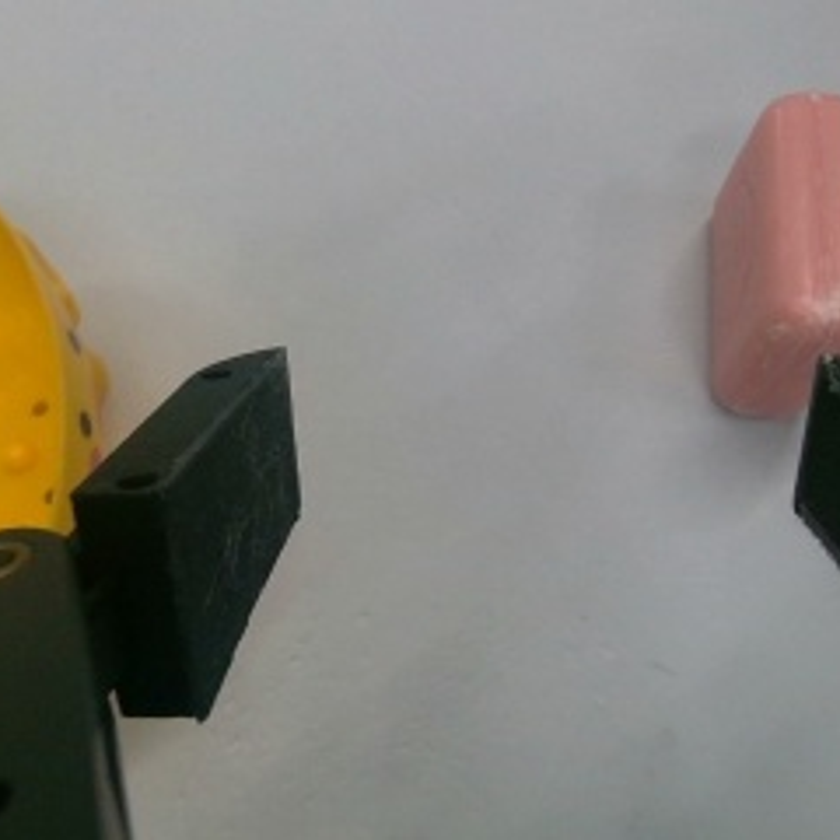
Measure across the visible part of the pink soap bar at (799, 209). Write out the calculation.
True size ≈ 8.3 cm
Opposite edges: (799, 96), (799, 407)
Apparent size = 407 - 96 = 311 px
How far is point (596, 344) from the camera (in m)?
0.229
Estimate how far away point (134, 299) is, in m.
0.226
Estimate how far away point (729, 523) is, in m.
0.209
